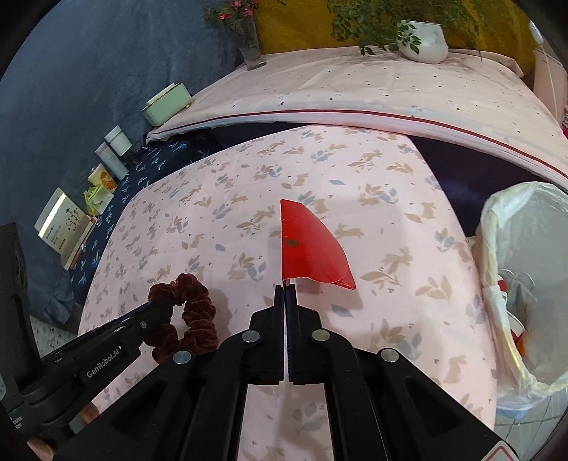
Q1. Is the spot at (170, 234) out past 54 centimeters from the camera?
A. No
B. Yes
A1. A.

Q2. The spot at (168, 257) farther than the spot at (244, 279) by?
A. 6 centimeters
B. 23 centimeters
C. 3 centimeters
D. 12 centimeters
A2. A.

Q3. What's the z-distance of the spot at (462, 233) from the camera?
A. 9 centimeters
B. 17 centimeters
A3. B.

